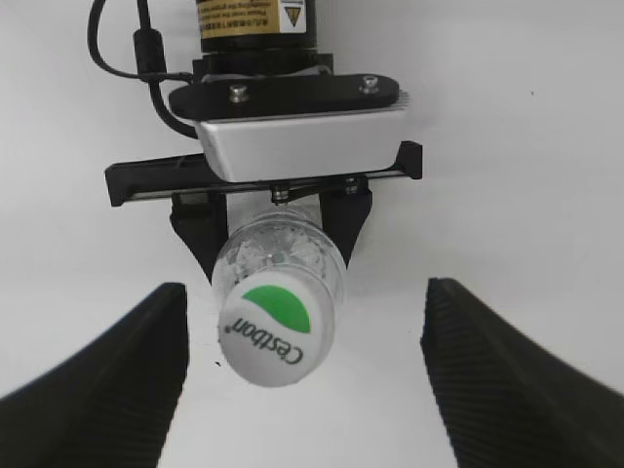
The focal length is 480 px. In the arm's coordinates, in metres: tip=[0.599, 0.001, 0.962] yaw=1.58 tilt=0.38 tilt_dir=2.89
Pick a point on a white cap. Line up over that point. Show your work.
White cap: at (278, 331)
Spot straight below the gripper: (302, 301)
Gap right in the image ≈ -0.007 m
Gap up in the image ≈ -0.008 m
Image right, in the arm's axes = (cos(yaw), sin(yaw)) = (cos(1.58), sin(1.58)) = (-0.009, 1.000)
Image up, in the arm's axes = (-sin(yaw), cos(yaw)) = (-1.000, -0.009)
Move = gap right · image right + gap up · image up = -0.007 · (-0.009, 1.000) + (-0.008) · (-1.000, -0.009) = (0.008, -0.007) m
New position = tip + move = (0.599, 0.001) + (0.008, -0.007) = (0.607, -0.006) m
Distance to move = √(0.008² + (-0.007)²) = 0.011 m
Lined up to begin with (within 0.02 m)? 0.011 < 0.02, so yes
